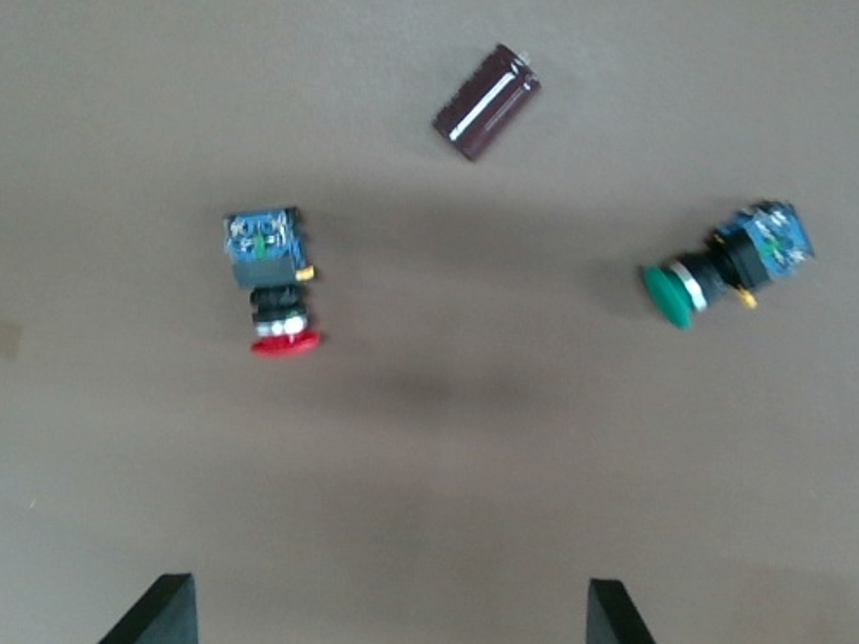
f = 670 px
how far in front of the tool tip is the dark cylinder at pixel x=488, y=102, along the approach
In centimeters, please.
17.7

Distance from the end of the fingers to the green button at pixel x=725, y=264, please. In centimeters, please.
26.3

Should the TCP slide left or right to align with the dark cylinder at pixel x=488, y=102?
right

